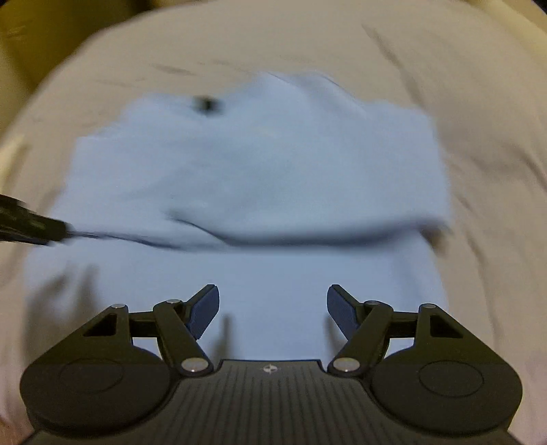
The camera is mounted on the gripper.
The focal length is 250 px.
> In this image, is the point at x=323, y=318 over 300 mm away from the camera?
No.
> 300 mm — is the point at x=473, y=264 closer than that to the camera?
Yes.
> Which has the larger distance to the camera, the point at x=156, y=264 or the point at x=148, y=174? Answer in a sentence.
Between the point at x=156, y=264 and the point at x=148, y=174, the one lying at greater depth is the point at x=148, y=174.
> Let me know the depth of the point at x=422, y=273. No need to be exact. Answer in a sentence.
Along the camera's viewing axis, the point at x=422, y=273 is 194 mm out.
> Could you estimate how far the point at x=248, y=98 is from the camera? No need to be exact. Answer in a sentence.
The depth of the point at x=248, y=98 is 310 mm.
